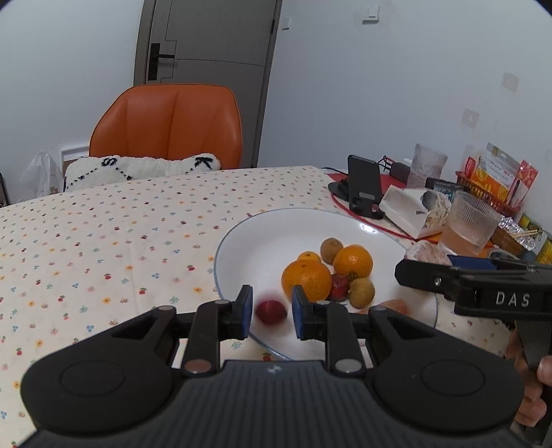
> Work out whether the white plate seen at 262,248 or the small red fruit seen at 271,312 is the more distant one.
the white plate
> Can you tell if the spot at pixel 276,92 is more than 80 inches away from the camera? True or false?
false
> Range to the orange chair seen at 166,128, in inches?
~26.5 inches
